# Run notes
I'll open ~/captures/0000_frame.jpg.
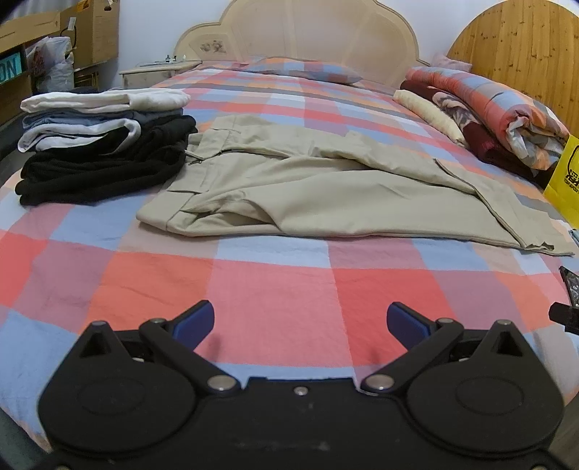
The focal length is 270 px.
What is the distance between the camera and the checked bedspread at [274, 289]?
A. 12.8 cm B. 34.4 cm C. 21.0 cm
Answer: C
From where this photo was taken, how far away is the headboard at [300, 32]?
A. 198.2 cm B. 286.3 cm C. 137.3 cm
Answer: C
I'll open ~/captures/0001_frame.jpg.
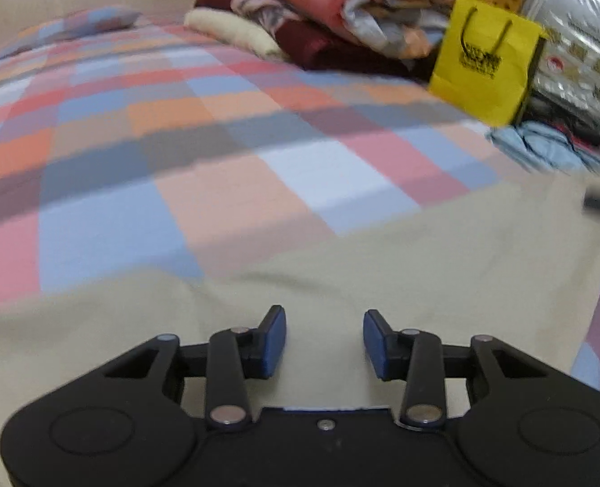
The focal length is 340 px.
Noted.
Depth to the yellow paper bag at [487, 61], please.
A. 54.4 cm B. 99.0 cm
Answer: A
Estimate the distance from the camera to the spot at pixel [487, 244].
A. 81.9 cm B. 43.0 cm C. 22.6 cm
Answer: C
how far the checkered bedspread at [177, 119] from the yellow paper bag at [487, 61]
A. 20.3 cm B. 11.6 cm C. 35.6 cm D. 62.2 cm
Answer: D
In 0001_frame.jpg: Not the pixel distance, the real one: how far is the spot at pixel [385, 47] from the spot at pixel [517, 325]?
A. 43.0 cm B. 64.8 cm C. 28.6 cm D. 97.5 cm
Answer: B
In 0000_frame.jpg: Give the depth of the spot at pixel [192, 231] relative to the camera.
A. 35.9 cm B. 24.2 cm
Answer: B
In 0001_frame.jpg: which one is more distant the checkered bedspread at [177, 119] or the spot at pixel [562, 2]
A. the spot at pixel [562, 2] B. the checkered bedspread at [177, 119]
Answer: A
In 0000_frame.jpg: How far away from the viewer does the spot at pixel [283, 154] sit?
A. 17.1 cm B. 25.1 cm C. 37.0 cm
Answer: C
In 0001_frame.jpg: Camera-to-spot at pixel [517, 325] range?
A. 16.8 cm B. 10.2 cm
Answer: A
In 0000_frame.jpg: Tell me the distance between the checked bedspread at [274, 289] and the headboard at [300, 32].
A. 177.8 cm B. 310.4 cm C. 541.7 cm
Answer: A
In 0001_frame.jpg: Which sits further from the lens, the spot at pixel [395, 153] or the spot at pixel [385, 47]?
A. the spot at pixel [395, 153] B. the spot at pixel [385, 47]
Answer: B
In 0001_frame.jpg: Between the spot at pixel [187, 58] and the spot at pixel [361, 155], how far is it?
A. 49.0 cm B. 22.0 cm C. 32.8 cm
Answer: A
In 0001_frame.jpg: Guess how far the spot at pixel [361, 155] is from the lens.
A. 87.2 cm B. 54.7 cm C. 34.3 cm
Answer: C
